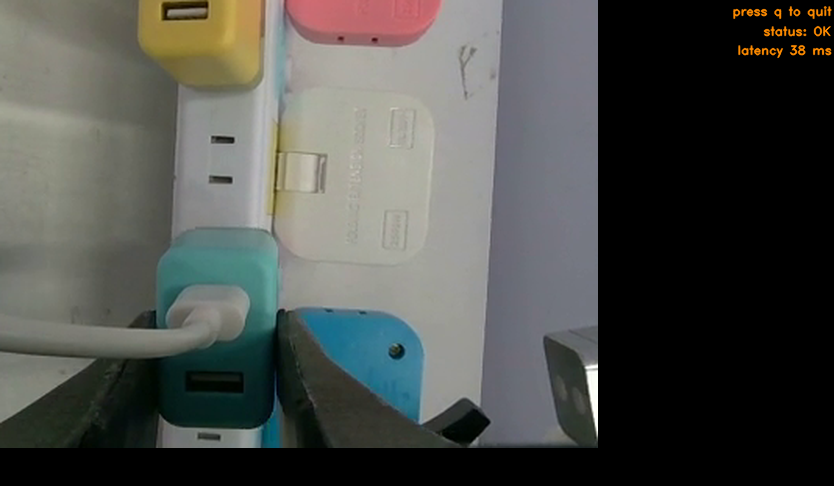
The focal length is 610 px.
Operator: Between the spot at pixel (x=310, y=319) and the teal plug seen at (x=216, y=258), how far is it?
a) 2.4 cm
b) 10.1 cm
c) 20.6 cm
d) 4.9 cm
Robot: b)
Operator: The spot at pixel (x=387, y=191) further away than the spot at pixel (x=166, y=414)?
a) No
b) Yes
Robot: b)
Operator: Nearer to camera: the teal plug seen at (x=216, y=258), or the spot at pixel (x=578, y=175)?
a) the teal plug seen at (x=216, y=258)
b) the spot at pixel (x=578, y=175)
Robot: a)
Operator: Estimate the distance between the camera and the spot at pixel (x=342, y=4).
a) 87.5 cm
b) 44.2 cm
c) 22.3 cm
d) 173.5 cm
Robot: c)
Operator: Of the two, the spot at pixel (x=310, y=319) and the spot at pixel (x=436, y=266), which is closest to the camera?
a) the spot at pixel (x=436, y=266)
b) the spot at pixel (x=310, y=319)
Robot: b)
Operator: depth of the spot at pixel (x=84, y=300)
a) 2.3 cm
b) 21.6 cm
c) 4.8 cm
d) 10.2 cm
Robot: b)
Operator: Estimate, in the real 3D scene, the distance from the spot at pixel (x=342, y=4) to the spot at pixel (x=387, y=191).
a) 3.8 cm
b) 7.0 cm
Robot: b)
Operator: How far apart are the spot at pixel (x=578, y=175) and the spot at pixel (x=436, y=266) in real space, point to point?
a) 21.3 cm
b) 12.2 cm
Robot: a)
